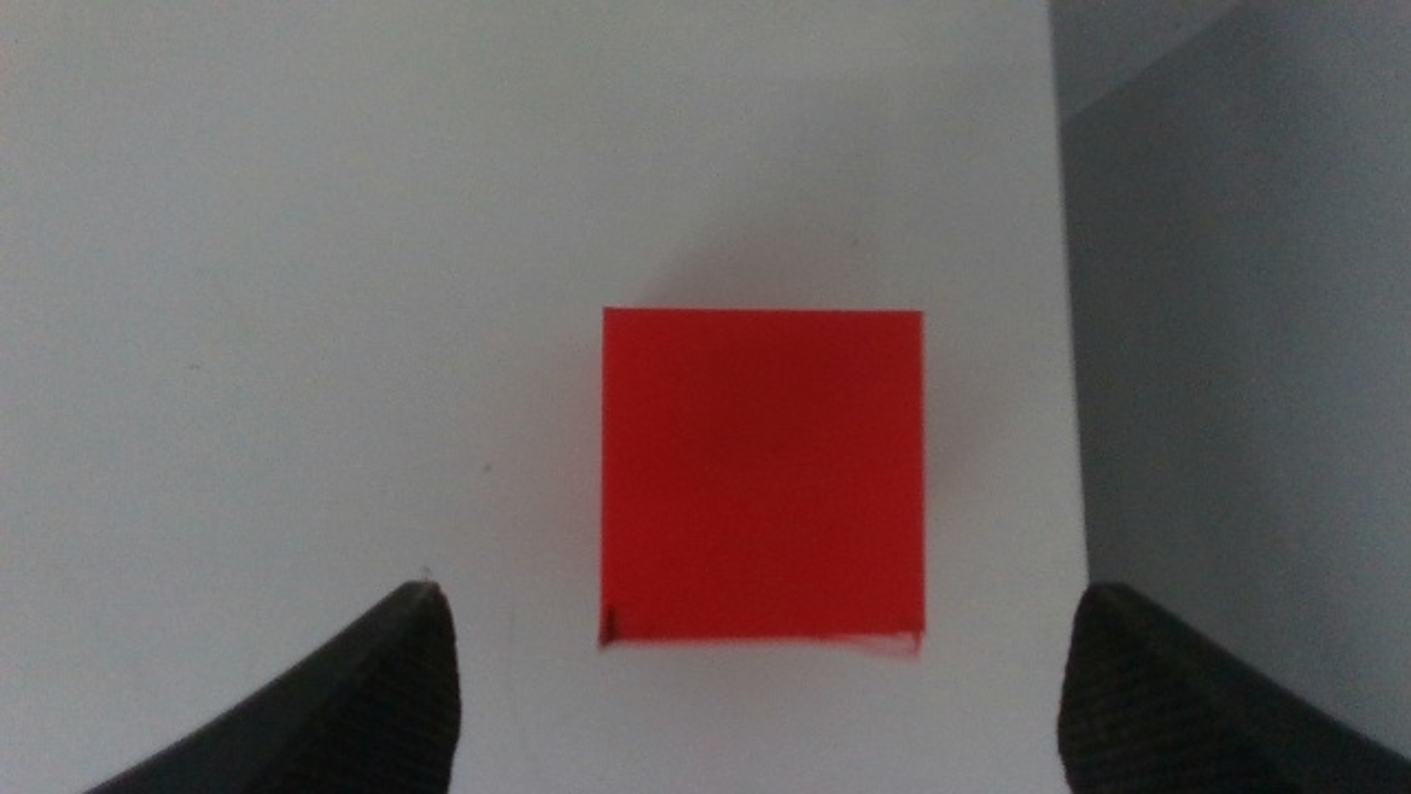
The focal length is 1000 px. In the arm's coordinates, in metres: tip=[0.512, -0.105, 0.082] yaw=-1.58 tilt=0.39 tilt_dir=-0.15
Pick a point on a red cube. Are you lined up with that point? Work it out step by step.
Red cube: at (766, 473)
Spot straight below the gripper: (735, 606)
Offset right in the picture ≈ 0.005 m
Offset up in the picture ≈ 0.020 m
Picture right, in the arm's axes = (cos(yaw), sin(yaw)) = (cos(-1.58), sin(-1.58)) = (-0.009, -1.000)
Picture up, in the arm's axes = (-sin(yaw), cos(yaw)) = (1.000, -0.009)
Move = offset right × picture right + offset up × picture up = 0.005 × (-0.009, -1.000) + 0.020 × (1.000, -0.009) = (0.020, -0.005) m
New position = tip + move = (0.512, -0.105) + (0.020, -0.005) = (0.532, -0.110) m
Length of the move = √(0.020² + (-0.005)²) = 0.021 m
Lined up (within 0.02 m)? 0.021 ≥ 0.02, so no
